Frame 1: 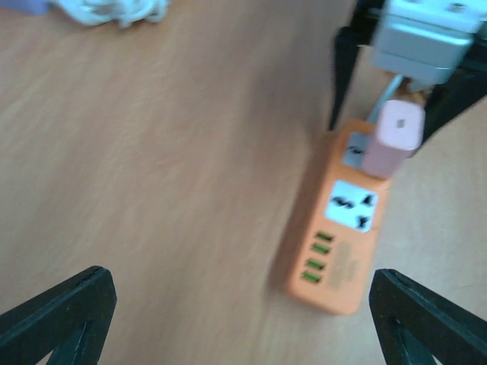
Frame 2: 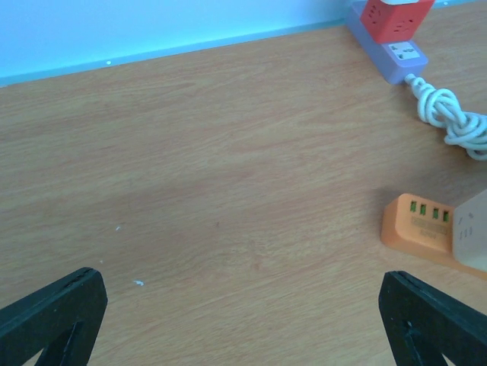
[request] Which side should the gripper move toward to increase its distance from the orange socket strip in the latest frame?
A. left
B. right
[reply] A.
